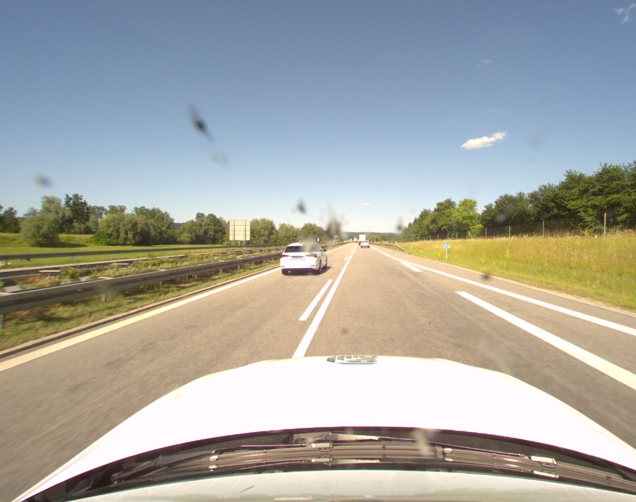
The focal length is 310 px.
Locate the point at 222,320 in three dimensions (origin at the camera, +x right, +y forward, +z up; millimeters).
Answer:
(-1839, 6353, -1335)

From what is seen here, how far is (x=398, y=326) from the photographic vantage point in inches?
211

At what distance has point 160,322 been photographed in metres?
6.42

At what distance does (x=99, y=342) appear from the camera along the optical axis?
208 inches

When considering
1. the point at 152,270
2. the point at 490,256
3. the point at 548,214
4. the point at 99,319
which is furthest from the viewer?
the point at 548,214

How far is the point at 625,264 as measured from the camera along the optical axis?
10.6m

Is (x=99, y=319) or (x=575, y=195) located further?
(x=575, y=195)

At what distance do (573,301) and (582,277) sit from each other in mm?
6219

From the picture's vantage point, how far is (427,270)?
1503cm

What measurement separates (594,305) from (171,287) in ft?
37.4

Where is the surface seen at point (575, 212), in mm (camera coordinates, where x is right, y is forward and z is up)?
(38597, 42529, 5699)

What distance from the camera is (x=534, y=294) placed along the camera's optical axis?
7766mm

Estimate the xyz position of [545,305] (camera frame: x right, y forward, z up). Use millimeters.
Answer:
(5319, 6792, -1261)

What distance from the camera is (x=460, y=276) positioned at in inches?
476

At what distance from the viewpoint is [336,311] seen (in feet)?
21.9

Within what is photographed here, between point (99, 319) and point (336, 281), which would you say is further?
point (336, 281)

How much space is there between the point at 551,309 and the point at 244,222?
5686 centimetres

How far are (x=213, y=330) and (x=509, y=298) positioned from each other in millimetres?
6874

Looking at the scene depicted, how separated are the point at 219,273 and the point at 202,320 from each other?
24.4 feet

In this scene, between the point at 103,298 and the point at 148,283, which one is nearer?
the point at 103,298

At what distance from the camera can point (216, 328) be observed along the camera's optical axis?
574cm

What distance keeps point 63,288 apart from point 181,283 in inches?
189

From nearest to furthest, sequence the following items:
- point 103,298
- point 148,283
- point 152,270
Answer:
point 103,298, point 148,283, point 152,270
